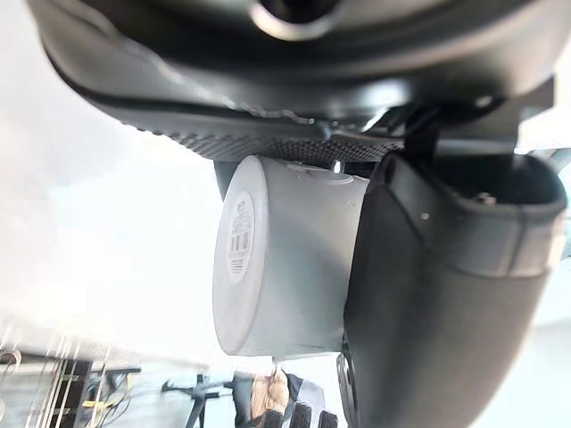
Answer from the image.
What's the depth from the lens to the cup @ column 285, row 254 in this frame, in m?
0.070 m

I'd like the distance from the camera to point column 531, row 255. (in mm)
40 mm

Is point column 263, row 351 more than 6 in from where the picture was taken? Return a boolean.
false

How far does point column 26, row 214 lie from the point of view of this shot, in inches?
4.3 in

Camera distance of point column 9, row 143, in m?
0.097 m

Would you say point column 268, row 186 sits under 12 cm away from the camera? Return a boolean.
true

